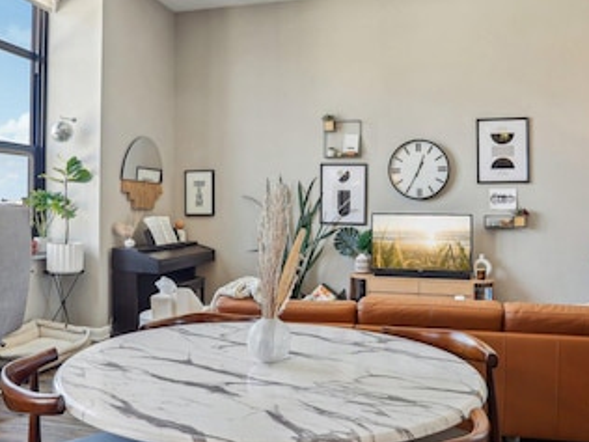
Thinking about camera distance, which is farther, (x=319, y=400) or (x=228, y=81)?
(x=228, y=81)

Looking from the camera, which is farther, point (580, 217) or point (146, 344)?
point (580, 217)

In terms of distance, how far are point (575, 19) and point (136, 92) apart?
13.6 feet

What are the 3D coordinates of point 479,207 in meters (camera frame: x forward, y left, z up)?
(5.25, -1.77, 0.13)

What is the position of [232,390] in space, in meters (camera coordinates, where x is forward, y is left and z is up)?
(1.31, 0.15, -0.41)

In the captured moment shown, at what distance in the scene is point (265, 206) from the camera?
1.46 metres

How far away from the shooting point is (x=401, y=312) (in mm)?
2477

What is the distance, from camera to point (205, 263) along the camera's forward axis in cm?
582

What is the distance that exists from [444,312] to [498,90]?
3442mm

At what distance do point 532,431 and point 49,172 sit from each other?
4187mm

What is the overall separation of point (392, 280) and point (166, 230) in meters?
2.27

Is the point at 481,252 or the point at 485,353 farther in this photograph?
the point at 481,252

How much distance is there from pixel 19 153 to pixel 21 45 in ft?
3.03

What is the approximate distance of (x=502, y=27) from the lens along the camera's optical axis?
521 cm

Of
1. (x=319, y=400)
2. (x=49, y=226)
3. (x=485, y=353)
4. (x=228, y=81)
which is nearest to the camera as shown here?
(x=319, y=400)

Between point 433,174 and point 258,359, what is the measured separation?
4.14 meters

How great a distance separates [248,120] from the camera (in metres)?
5.79

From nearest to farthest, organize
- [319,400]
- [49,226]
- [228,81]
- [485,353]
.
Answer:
[319,400] → [485,353] → [49,226] → [228,81]

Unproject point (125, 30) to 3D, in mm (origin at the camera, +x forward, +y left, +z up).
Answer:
(4998, 1568, 1762)

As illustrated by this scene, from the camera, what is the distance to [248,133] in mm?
5793

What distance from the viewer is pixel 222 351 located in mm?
1676

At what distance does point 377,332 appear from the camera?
2.10 meters

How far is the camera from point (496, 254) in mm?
5178
